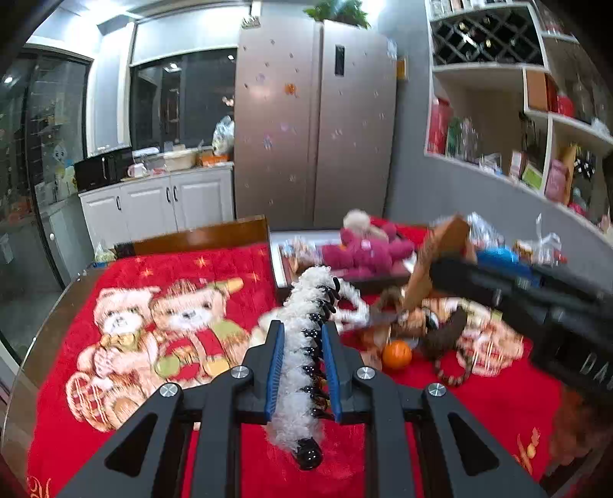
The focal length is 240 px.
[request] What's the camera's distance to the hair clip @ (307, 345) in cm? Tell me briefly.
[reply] Somewhere near 11.6 cm.
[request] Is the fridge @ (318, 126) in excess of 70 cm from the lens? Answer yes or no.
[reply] Yes.
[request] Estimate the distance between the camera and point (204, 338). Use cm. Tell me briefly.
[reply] Roughly 29.1 cm from the viewpoint.
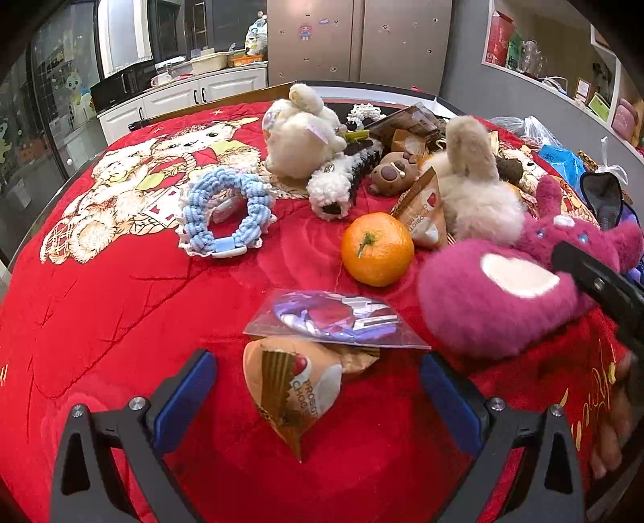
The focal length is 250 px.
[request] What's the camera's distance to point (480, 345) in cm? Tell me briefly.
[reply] Somewhere near 7.0 cm.
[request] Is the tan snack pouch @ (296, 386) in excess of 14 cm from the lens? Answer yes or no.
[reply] No.
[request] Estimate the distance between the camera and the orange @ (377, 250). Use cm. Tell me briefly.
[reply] Roughly 11.8 cm from the viewpoint.
